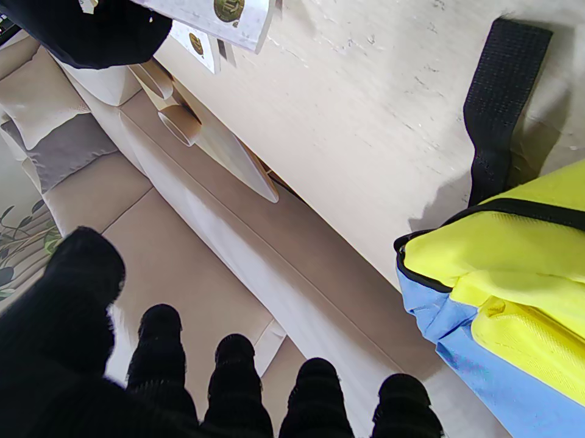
Operator: What's the camera's distance to point (449, 232) (mm)? Reply in plain English.
Robot: Point (449, 232) has a depth from the camera of 192 mm.
Operator: How far away from the viewer does the black bag strap seen at (494, 104) sit (mm)? Reply in plain English.
Robot: The camera's distance to the black bag strap seen at (494, 104) comes out to 168 mm.
Operator: How distant is the yellow panel seen at (550, 274) from the black bag strap seen at (494, 104) (mm)? Reply in plain English.
Robot: Measured point to point, the black bag strap seen at (494, 104) and the yellow panel seen at (550, 274) are 80 mm apart.
Operator: Given point (125, 351) and the yellow panel seen at (550, 274), return the one closer to the camera. Reply in plain English.
Robot: Comparing how far point (125, 351) and the yellow panel seen at (550, 274) are from the camera, the nearer is the yellow panel seen at (550, 274).
